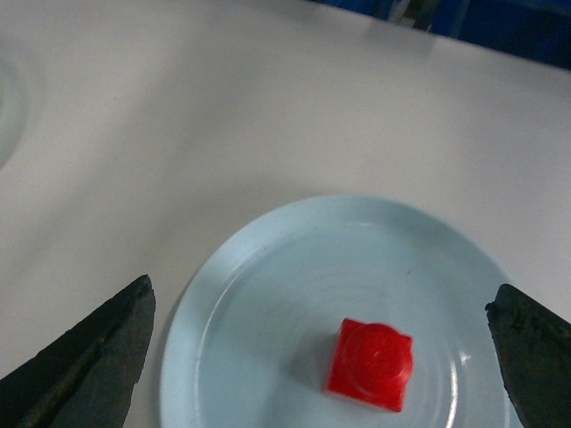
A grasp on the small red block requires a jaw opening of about 31 millimetres.
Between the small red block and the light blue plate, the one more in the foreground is the small red block.
